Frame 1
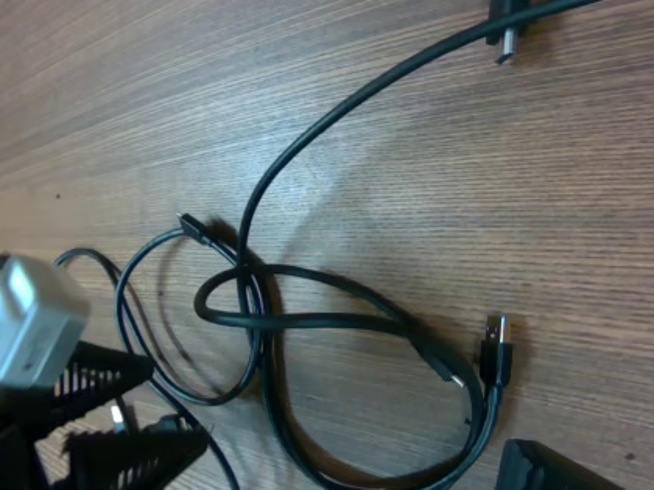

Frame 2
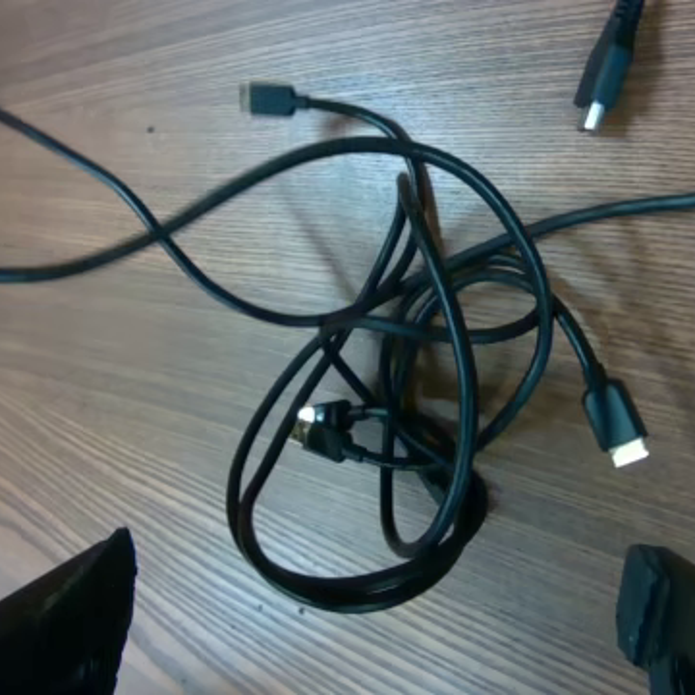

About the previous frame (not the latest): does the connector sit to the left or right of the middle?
right
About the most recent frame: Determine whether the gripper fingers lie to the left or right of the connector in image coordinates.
left
